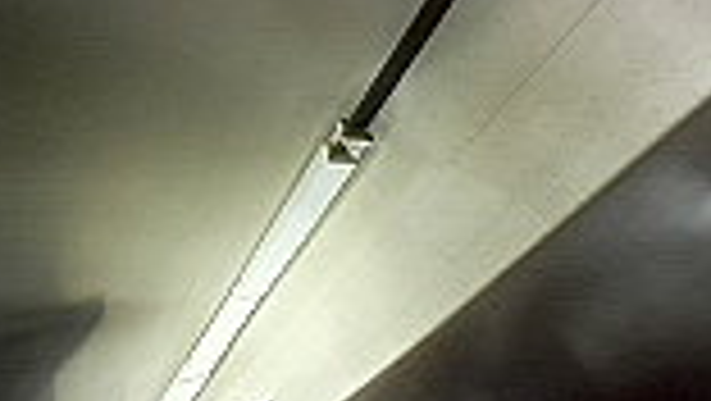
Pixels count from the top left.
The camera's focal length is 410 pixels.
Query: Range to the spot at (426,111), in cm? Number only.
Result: 74.2
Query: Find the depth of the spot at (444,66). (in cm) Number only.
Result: 70.3
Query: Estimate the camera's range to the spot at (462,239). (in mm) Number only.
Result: 766
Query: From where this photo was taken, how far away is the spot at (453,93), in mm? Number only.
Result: 707
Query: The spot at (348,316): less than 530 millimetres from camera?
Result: Nope
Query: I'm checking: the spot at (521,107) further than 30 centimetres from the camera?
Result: Yep
